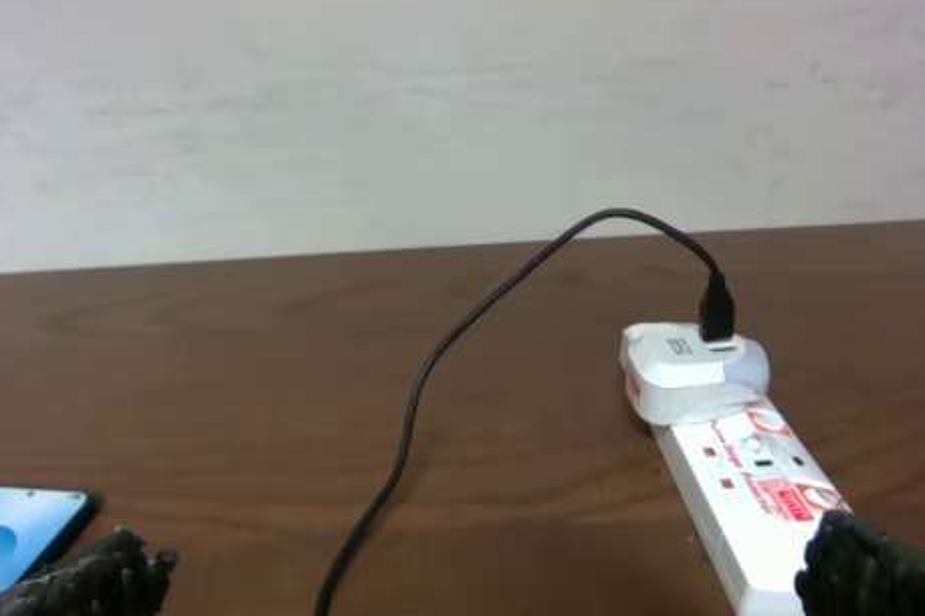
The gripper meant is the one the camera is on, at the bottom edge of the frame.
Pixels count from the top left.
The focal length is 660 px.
For the phone at (11, 528), what's the left/right correction for the gripper, in cm? Round it. Number only. Use signs: + is right.
Answer:
-23
How far should the end effector advance along its axis to be level with the phone at (11, 528), in cm? Round it. Number only.
Answer:
19
